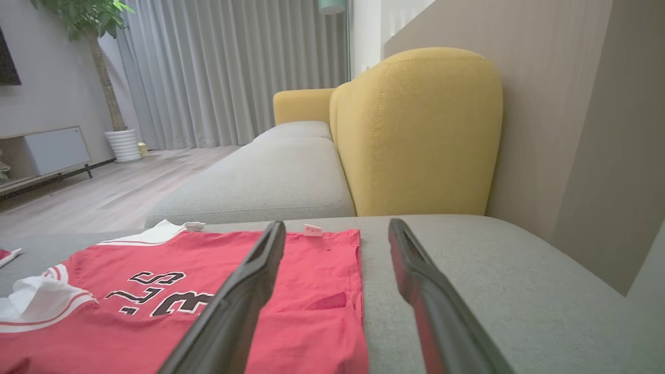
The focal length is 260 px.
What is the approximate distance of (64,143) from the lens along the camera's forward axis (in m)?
2.102

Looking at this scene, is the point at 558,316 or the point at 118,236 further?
the point at 118,236

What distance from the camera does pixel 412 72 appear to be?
1.661 feet

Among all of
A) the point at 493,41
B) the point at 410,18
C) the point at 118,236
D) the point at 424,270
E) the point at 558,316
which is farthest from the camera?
the point at 410,18

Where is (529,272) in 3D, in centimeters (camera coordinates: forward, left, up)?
(31.8, -24.9, -8.2)

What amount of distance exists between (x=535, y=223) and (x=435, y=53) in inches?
15.68

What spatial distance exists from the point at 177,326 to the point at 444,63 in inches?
23.89

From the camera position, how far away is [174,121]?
3641mm

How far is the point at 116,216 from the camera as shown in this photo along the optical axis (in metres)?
1.506

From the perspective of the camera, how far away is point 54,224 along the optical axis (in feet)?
4.755

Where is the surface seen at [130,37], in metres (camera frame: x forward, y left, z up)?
(3.223, 2.665, 2.238)

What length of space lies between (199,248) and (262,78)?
368.6cm

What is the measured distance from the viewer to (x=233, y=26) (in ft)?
10.612

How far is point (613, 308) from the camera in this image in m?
0.259

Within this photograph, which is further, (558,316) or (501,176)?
(501,176)

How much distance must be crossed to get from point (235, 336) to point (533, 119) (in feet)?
2.082

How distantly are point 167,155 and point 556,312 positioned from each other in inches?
156.22

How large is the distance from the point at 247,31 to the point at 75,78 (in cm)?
199.3

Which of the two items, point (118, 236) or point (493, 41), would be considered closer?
point (118, 236)

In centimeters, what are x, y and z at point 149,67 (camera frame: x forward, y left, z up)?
(336.8, 247.6, 189.5)

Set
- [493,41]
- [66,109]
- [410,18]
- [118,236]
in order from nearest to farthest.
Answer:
[118,236]
[493,41]
[410,18]
[66,109]

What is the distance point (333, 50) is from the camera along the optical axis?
3395 mm

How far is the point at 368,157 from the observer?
1.921ft
